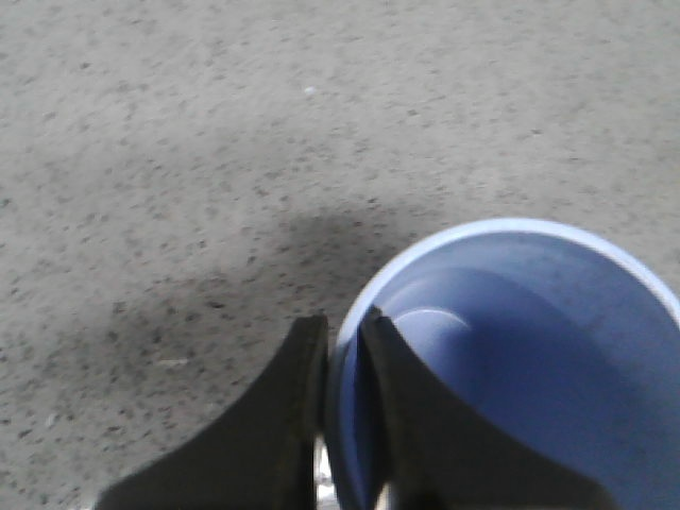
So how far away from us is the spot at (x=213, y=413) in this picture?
197 mm.
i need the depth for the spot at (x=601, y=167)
260 mm.
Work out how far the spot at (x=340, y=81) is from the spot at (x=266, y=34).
39 mm.
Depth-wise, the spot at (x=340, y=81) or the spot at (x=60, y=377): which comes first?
The spot at (x=60, y=377).
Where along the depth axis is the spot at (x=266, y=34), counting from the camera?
235 mm.
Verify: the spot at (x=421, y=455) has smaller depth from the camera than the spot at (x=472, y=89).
Yes.
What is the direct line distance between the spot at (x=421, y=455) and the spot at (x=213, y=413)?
149 mm.
